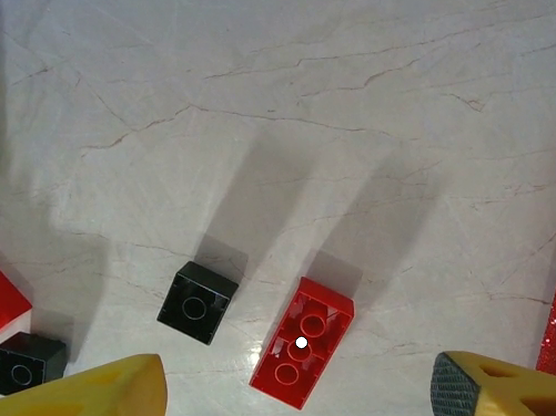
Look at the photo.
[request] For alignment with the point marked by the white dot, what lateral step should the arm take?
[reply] Right by 0.3 centimetres
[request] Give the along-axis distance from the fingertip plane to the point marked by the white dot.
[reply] 11.3 centimetres
